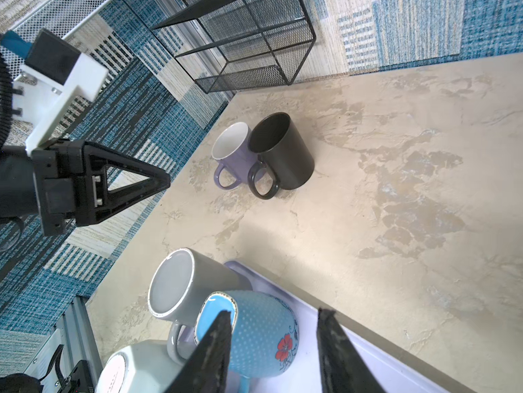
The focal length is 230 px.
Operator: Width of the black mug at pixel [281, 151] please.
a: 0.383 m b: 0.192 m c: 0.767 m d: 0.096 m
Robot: d: 0.096 m
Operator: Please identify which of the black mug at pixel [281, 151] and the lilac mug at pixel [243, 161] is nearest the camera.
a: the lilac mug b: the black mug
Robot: b: the black mug
